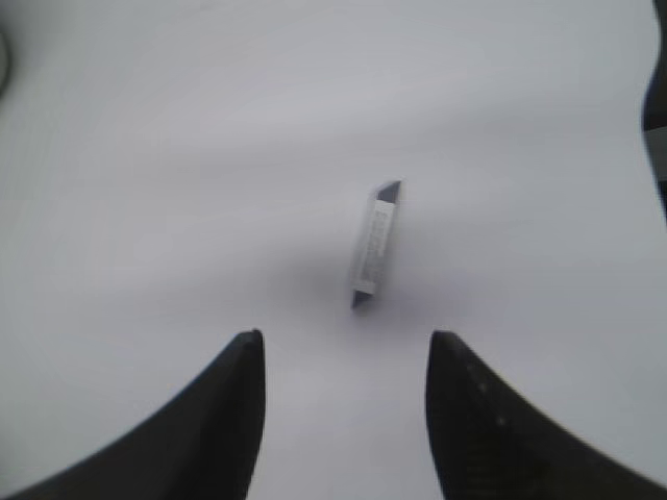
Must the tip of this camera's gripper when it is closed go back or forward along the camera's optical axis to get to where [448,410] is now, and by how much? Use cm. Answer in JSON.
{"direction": "back", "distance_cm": 2.1}

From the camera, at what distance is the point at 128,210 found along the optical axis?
10.56 inches

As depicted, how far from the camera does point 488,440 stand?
0.08m

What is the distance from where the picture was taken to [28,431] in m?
0.26

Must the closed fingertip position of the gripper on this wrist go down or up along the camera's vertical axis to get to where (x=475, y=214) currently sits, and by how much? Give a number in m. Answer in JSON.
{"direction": "up", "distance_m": 0.041}

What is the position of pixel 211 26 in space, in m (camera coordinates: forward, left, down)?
(0.274, 0.065, -0.110)

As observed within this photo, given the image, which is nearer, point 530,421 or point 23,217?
point 530,421

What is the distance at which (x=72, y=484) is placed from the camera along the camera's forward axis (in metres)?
0.06

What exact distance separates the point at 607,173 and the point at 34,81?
0.984 ft

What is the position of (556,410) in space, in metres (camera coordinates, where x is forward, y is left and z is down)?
(0.243, -0.104, 0.084)

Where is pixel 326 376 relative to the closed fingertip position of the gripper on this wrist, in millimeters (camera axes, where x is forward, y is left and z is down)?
(132, 6, 39)

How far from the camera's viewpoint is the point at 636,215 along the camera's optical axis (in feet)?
0.82

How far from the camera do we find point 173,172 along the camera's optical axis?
268 millimetres

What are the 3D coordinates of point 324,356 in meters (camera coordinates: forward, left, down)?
(0.253, 0.004, 0.061)

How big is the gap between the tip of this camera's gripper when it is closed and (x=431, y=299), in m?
0.14

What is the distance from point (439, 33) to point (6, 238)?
24.9cm

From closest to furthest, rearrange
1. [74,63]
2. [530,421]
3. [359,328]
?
[530,421] < [359,328] < [74,63]

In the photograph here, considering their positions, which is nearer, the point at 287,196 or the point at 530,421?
the point at 530,421

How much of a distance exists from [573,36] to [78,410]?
312mm

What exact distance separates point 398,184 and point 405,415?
0.363 feet

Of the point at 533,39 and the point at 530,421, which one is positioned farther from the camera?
the point at 533,39

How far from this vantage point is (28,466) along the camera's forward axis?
0.26 m

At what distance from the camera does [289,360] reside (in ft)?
0.83

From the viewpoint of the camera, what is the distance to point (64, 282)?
10.53 inches

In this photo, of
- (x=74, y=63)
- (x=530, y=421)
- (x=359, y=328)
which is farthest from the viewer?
(x=74, y=63)

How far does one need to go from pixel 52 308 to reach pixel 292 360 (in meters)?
0.13

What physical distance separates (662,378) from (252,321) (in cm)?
19.6
